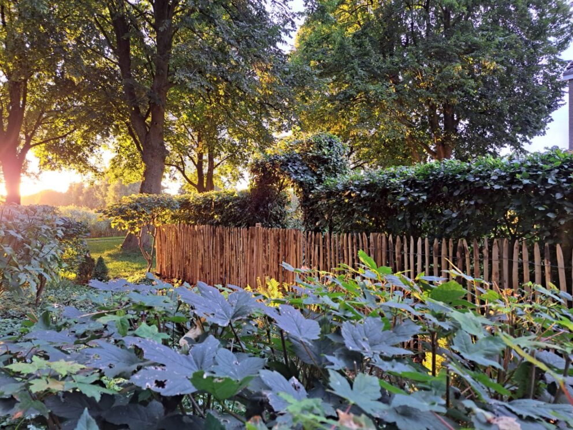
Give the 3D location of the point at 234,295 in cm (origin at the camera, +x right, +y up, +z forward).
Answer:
(-14, -22, 94)

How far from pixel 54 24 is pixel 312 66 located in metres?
11.3

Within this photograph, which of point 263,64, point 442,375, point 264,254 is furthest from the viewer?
point 263,64

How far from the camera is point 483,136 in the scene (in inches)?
714

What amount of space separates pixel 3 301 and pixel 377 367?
775 centimetres

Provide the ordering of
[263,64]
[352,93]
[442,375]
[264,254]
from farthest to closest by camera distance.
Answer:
[352,93]
[263,64]
[264,254]
[442,375]

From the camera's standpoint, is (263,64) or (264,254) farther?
(263,64)

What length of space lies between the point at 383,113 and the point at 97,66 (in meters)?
12.7

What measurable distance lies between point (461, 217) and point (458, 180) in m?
0.44

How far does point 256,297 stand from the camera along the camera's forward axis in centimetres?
101

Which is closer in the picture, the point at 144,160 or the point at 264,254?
the point at 264,254

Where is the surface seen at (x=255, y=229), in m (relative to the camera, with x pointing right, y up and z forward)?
(-0.61, -0.28, 6.75)

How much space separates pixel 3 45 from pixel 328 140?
1428cm

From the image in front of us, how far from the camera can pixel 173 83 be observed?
13.1m

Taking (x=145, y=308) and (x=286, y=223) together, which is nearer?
(x=145, y=308)

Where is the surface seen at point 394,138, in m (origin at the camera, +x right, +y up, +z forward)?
(5.55, 3.94, 17.52)

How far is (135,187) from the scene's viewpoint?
59.8m

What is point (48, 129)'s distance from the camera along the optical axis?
1792 cm

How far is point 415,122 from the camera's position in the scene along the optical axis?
1898 centimetres

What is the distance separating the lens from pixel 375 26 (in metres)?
18.3

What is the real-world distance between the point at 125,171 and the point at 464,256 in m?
21.0

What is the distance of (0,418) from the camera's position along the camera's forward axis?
1.44 metres

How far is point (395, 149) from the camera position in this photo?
20734 mm
